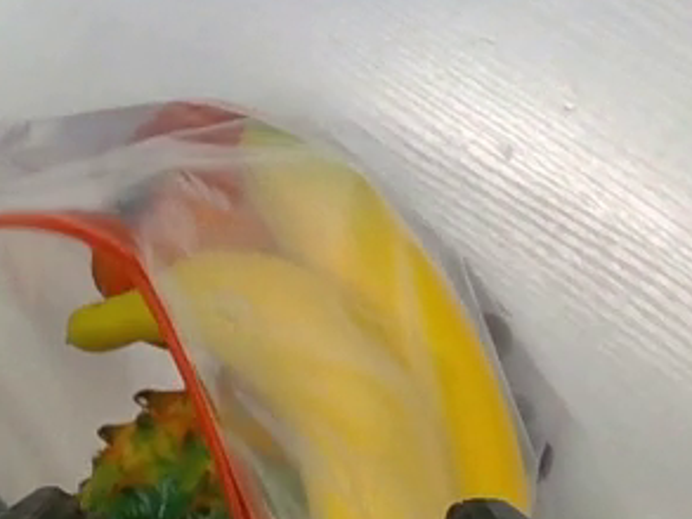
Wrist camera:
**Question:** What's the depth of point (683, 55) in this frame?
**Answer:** Its depth is about 38.4cm.

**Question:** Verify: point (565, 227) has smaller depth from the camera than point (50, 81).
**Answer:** Yes.

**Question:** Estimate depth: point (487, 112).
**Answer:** The camera is 40.2cm from point (487, 112).

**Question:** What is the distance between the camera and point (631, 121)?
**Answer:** Approximately 38.5cm.

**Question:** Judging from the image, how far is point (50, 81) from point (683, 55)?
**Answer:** Best guess: 26.8cm.

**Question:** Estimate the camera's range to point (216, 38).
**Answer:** Approximately 44.3cm.

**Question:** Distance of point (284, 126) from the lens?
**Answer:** The camera is 42.4cm from point (284, 126).

